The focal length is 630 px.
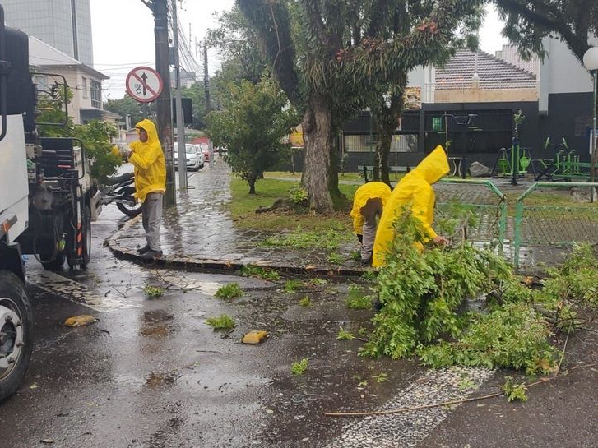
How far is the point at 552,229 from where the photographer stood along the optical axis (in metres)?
8.06

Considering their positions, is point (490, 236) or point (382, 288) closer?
point (382, 288)

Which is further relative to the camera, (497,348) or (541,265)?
(541,265)

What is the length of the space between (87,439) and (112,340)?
1.91 metres

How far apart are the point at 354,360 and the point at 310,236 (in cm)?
532

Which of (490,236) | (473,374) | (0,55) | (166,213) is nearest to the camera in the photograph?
(0,55)

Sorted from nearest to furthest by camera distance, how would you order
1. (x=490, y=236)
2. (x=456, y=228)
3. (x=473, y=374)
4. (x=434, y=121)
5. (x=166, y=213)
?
(x=473, y=374) < (x=456, y=228) < (x=490, y=236) < (x=166, y=213) < (x=434, y=121)

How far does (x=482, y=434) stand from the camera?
3.67m

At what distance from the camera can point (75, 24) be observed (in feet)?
92.2

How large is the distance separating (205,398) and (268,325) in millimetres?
1689

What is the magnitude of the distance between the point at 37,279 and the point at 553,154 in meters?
22.1

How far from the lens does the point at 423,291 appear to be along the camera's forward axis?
5108 mm

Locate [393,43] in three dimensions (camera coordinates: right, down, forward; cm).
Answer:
(166, -318, 1099)

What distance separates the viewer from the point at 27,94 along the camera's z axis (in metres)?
3.76

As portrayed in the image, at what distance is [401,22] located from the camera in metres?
14.3

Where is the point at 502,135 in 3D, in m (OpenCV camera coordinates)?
(8.46, -3.68, 25.84)

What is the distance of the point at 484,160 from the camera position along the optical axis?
26.0 metres

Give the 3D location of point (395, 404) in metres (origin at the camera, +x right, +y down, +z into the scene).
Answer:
(0.63, 1.19, 4.11)

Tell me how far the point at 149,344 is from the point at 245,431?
1901 mm

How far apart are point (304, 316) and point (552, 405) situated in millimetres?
2667

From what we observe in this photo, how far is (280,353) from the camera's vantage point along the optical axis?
5107mm

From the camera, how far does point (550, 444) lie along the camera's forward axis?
3.54 meters

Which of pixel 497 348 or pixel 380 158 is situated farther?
pixel 380 158
